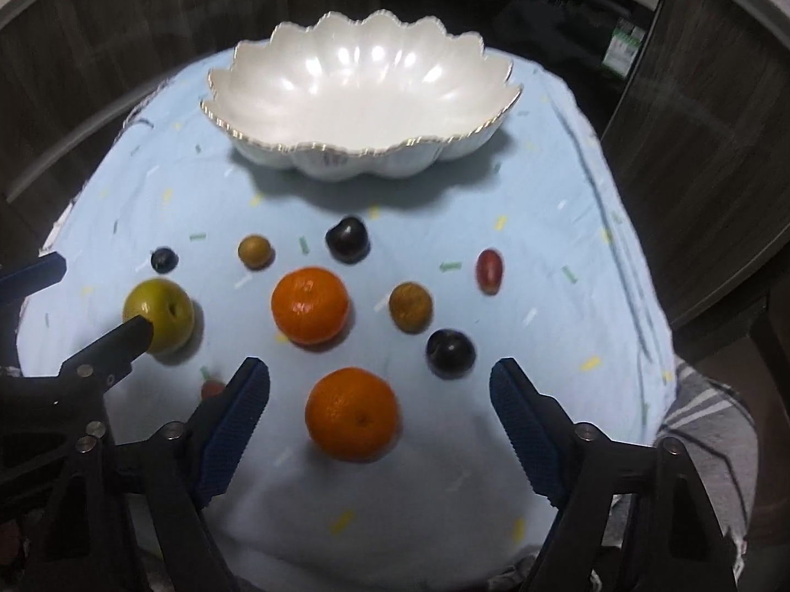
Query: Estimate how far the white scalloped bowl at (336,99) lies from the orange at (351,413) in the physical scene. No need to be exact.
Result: 0.30 m
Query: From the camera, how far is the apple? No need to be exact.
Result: 0.16 m
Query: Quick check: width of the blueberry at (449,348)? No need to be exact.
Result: 0.03 m
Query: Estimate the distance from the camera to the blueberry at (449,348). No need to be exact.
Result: 0.17 m
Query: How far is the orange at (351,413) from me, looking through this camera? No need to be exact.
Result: 0.14 m
